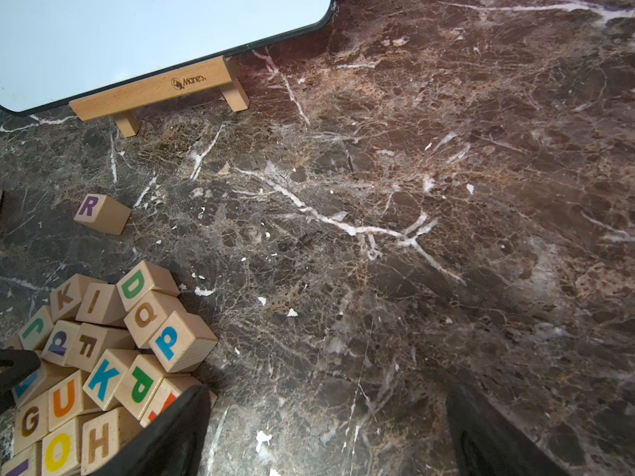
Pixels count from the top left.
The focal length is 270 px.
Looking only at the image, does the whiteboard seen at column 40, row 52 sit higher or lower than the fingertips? higher
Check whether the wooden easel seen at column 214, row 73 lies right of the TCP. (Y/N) N
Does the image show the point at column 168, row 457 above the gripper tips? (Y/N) N
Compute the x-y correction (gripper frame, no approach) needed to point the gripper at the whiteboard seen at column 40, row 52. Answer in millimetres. left: 294, up: 131
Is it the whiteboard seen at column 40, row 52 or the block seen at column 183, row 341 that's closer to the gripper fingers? block
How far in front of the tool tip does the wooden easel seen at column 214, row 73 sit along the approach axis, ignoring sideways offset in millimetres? 232
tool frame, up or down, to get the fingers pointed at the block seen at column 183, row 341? down
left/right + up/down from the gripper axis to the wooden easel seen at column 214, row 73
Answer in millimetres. left: 106, up: 110
